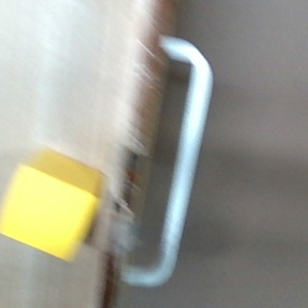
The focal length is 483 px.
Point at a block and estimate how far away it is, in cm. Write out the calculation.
Pixel: (51, 204)
Edge pixels: (32, 248), (71, 158)
Apparent span = sqrt((71 - 32)^2 + (248 - 158)^2) = 98 px
Physical span: about 6.7 cm
Distance = focal length * physical span / apparent span = 483 * 6.7 / 98 = 33.0 cm
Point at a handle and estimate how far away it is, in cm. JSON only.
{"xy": [184, 162], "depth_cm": 31.8}
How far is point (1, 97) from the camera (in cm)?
33.1
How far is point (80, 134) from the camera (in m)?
0.34
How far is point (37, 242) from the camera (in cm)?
30.9
